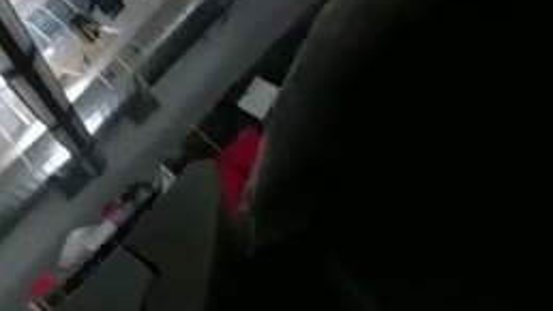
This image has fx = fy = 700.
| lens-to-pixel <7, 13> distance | 2.42 metres |
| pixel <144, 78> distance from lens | 4.77 metres |
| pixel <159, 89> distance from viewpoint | 4.80 metres |
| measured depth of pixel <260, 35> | 4.90 metres |
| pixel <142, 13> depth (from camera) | 4.48 metres |
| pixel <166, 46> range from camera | 4.73 metres |
